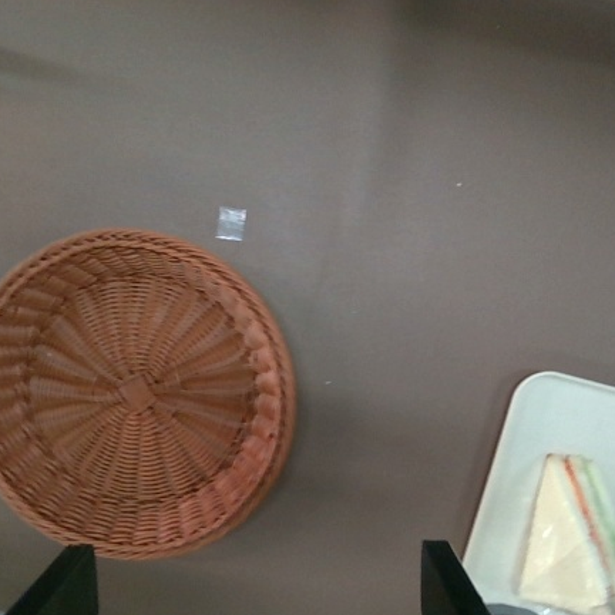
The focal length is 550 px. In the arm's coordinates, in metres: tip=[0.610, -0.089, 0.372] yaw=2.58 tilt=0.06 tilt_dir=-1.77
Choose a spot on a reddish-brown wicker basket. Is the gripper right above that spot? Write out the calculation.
Reddish-brown wicker basket: at (128, 382)
Spot straight below the gripper: (287, 368)
Error right in the image ≈ -0.152 m
Error up in the image ≈ -0.017 m
Image right, in the arm's axes = (cos(yaw), sin(yaw)) = (cos(2.58), sin(2.58)) = (-0.846, 0.533)
Image up, in the arm's axes = (-sin(yaw), cos(yaw)) = (-0.533, -0.846)
Move = error right × image right + error up × image up = -0.152 × (-0.846, 0.533) + (-0.017) × (-0.533, -0.846) = (0.138, -0.067) m
Goal = tip + move = (0.610, -0.089) + (0.138, -0.067) = (0.748, -0.156) m
Length of the move = √(0.138² + (-0.067)²) = 0.153 m
Lined up (within 0.02 m)? 0.153 ≥ 0.02, so no
